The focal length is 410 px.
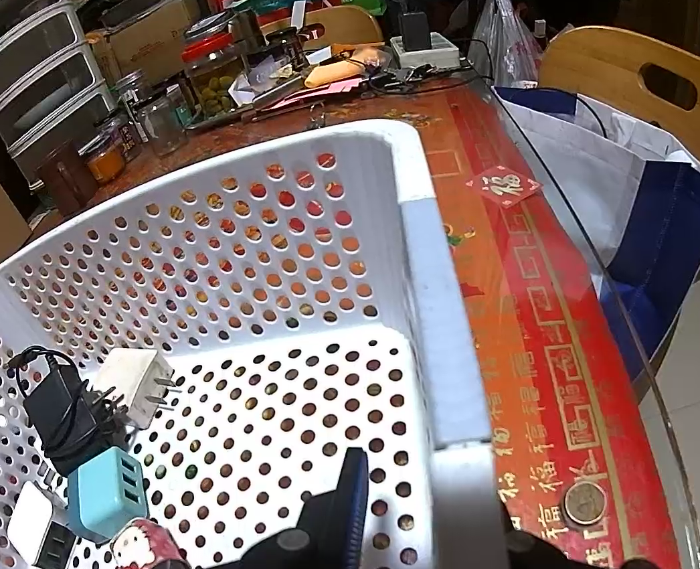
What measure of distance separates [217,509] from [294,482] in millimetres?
45

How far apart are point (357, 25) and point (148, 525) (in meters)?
1.079

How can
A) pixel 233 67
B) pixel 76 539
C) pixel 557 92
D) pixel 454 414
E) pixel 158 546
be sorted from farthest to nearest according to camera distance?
1. pixel 233 67
2. pixel 557 92
3. pixel 76 539
4. pixel 158 546
5. pixel 454 414

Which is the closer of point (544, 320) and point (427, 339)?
point (427, 339)

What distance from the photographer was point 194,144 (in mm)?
610

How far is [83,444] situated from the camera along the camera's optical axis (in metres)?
0.187

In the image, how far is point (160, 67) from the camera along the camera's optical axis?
3.084 ft

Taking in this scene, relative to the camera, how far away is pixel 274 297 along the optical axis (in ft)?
0.759

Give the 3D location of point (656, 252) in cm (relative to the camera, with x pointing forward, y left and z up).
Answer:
(40.7, -37.2, 5.7)

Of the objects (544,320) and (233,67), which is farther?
(233,67)

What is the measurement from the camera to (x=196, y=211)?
19.4 centimetres

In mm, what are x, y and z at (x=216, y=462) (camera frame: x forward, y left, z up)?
(199, 74, -92)

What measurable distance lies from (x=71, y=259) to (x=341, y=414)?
0.190 metres

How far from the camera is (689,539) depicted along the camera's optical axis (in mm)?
118

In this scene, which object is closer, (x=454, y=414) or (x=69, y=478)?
(x=454, y=414)

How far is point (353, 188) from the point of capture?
180 millimetres

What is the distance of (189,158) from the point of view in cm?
57.1

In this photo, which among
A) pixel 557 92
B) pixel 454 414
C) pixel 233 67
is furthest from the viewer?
pixel 233 67

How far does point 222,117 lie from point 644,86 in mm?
643

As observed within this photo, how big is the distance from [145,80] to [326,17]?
1.707 ft

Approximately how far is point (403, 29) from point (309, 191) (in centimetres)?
55.4

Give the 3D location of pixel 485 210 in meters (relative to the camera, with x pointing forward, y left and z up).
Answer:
(0.313, -0.106, 0.061)

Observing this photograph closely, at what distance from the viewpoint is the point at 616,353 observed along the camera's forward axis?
19.9 cm
